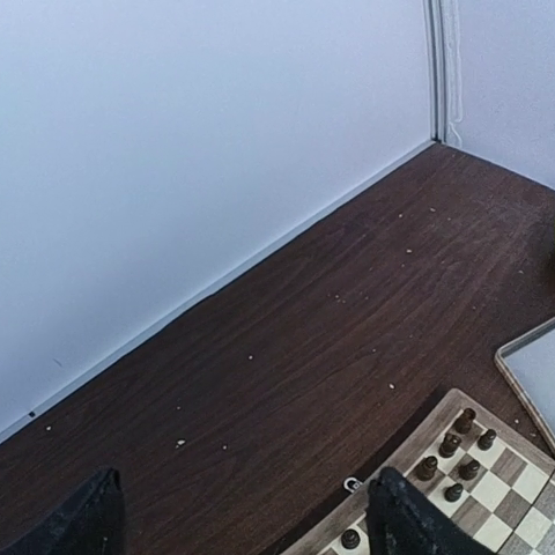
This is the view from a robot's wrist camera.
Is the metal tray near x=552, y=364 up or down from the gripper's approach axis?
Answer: Down
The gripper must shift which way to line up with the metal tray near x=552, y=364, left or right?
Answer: Right
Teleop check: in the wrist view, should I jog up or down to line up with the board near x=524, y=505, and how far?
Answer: 198 mm down
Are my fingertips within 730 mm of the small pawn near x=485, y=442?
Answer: Yes
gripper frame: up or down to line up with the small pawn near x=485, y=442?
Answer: Down
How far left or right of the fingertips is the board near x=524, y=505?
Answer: 255 mm to the right
